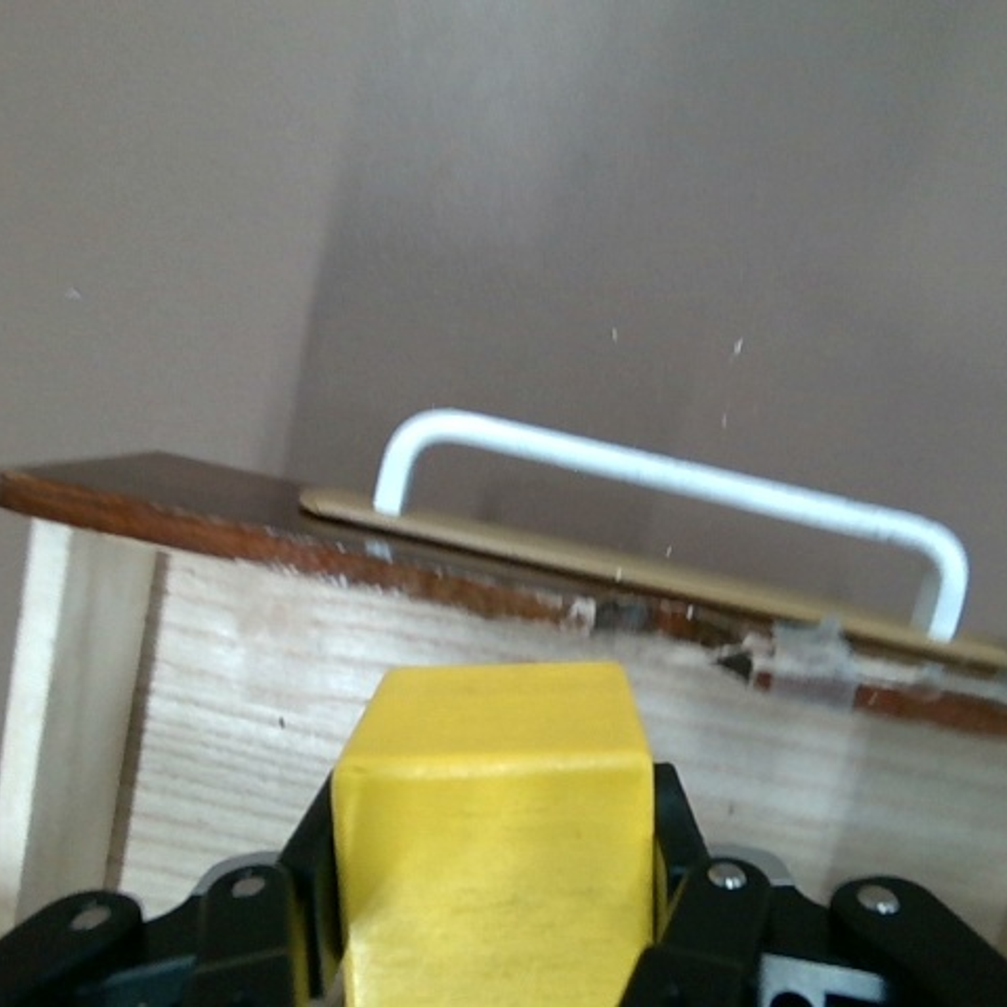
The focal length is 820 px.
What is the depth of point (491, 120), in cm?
34.1
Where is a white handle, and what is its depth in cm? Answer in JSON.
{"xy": [433, 429], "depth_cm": 21.6}
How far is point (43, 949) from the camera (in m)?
0.099
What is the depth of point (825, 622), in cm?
20.7
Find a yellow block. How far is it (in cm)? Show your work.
Pixel: (494, 787)
Edge pixels: (334, 834), (651, 834)
Apparent span = 651 - 334 = 317 px
Real span ≈ 5.2 cm
Depth = focal length · real span / apparent span = 820 · 5.2 / 317 = 13.5 cm
